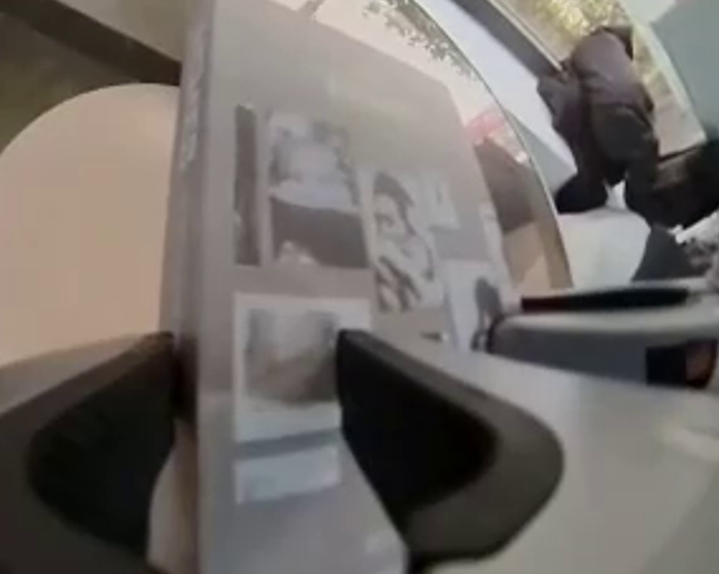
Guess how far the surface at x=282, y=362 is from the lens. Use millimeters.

Its depth is about 108 millimeters.

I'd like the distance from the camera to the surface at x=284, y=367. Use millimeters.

It's roughly 109 millimeters from the lens.

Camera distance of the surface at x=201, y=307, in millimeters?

Close to 95 millimeters.

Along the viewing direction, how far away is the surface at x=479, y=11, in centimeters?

It's about 70.1 centimeters away.

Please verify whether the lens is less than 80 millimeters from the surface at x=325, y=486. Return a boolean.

False

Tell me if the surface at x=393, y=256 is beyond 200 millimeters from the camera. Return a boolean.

False

